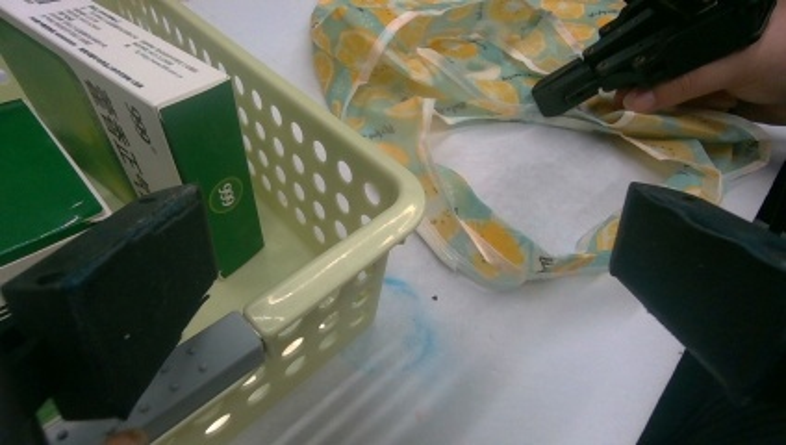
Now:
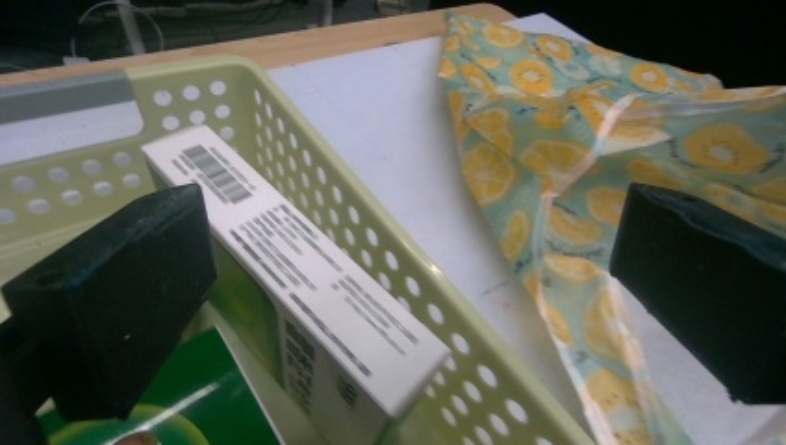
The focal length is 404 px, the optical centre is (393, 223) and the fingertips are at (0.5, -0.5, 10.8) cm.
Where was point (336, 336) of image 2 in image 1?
[116, 68]
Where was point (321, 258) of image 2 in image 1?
[119, 32]
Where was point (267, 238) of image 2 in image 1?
[68, 21]
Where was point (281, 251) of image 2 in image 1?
[80, 27]
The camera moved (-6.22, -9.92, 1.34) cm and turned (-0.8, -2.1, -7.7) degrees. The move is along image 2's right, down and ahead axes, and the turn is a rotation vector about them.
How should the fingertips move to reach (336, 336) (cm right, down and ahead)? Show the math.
Same point in image 1: (116, 68)
Lens distortion: small
Without the rotation = (116, 68) rotated by (0.8, 2.1, 7.7) degrees = (159, 31)
Shift in y = 31 - 336 = -305 px
Pixels from centre = 31 - 223 = -192 px
Depth = (focal length * move down - pixels from centre * move ahead) / shift = (404 * (-9.92) - (-192) * 1.34) / (-305) = (-4007.68 - (-257.28)) / (-305) = -3750.4 / (-305) = 12.3 cm
Right of the camera = (x - centre x) * depth / focal length = (336 - 393) * 12.3 / 404 = -1.7 cm
Down from the camera = (y - centre y) * depth / focal length = (336 - 223) * 12.3 / 404 = 3.4 cm
Offset = (right, down, depth) - fingertips = (-1.7, 3.4, 12.3) - (0.5, -0.5, 10.8) = (-2.2, 3.9, 1.5) cm
Would the fingertips close on that exact spot? no
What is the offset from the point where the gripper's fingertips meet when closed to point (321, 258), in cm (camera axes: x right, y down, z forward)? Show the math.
Same point in image 1: (119, 32)
Lens distortion: small
Without the rotation = (119, 32) rotated by (0.8, 2.1, 7.7) degrees = (166, -4)
Shift in y = -4 - 258 = -262 px
Pixels from centre = -4 - 223 = -227 px
Depth = (focal length * move down - pixels from centre * move ahead) / shift = (404 * (-9.92) - (-227) * 1.34) / (-262) = (-4007.68 - (-304.18)) / (-262) = -3703.5 / (-262) = 14.1 cm
Right of the camera = (x - centre x) * depth / focal length = (321 - 393) * 14.1 / 404 = -2.5 cm
Down from the camera = (y - centre y) * depth / focal length = (258 - 223) * 14.1 / 404 = 1.2 cm
Offset = (right, down, depth) - fingertips = (-2.5, 1.2, 14.1) - (0.5, -0.5, 10.8) = (-3.0, 1.7, 3.3) cm
Would the fingertips close on that exact spot? no
